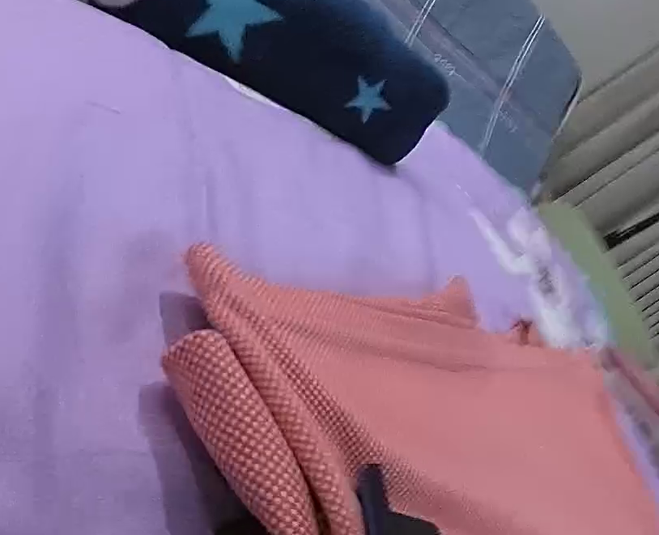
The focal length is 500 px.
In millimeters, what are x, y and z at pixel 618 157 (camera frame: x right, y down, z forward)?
(951, -405, 1437)

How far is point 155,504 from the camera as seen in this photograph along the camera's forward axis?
8.5 centimetres

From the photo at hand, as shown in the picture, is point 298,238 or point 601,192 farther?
point 601,192

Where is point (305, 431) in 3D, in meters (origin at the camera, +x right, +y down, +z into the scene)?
(-0.005, 0.034, 0.099)

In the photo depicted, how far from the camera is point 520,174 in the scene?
1.224 m

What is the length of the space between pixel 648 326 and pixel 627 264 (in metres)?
0.207

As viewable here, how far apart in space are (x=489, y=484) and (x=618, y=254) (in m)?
1.445

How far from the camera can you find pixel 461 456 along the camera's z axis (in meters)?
0.156

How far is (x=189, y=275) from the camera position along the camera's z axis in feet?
0.423

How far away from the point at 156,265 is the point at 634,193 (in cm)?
162.0

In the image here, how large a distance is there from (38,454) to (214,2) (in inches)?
10.00

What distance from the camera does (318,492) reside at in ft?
0.299

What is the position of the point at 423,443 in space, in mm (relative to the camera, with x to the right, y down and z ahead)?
(30, 54, 146)

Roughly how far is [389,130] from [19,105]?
22.0 centimetres

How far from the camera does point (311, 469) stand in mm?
94

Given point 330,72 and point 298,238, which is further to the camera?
point 330,72

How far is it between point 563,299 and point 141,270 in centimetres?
83.9

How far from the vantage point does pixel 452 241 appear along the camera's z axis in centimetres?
30.5

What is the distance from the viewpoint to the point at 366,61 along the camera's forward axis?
0.910ft

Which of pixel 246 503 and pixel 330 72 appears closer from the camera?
pixel 246 503

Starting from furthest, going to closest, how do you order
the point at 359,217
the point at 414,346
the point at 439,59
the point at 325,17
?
the point at 439,59
the point at 325,17
the point at 359,217
the point at 414,346

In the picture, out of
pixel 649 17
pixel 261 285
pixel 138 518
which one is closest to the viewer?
pixel 138 518

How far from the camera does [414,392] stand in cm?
16.4
